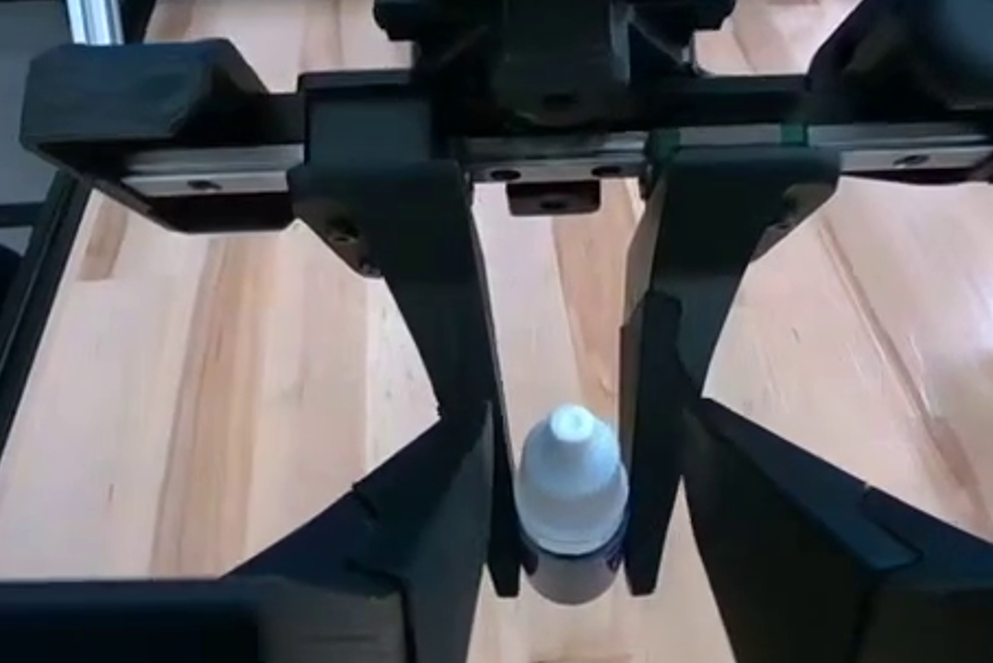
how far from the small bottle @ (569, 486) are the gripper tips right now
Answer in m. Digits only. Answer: 0.010
